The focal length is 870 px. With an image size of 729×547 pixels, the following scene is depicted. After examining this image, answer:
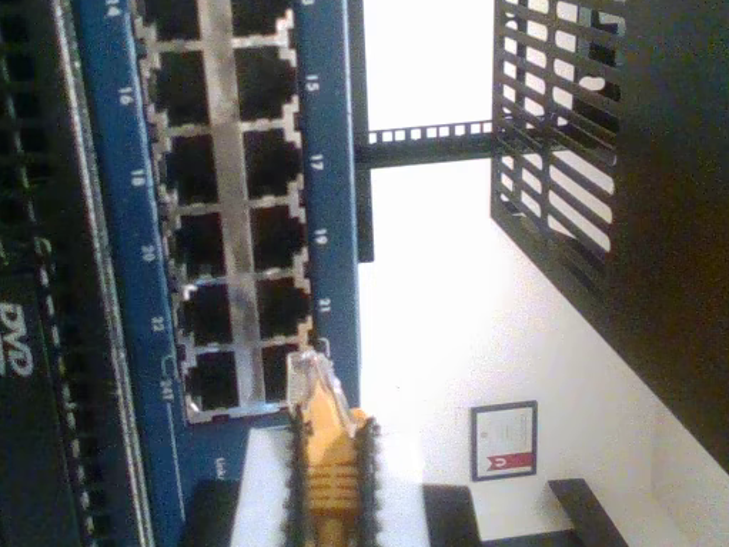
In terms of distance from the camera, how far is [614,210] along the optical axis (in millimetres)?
419

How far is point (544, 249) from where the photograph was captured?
1.730 feet

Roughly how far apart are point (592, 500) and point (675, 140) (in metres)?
3.753

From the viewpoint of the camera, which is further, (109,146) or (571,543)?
(571,543)

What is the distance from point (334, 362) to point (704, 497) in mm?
3568

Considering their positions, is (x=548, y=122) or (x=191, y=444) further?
(x=548, y=122)

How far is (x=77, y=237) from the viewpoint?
14.9 cm

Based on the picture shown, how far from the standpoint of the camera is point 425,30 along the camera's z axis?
5.796ft

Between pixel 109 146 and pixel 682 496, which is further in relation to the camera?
pixel 682 496

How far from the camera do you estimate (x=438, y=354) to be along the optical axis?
3.223 metres

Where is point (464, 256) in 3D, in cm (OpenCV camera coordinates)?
(35.2, -6.0, 306.8)

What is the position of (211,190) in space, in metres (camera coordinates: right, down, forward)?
(-0.028, -0.015, 0.161)

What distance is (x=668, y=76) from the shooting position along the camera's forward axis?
35.5cm

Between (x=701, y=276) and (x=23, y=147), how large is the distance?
0.900ft

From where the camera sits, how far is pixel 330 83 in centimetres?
15.6

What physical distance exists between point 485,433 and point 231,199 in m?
3.726

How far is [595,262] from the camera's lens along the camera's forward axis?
454 millimetres
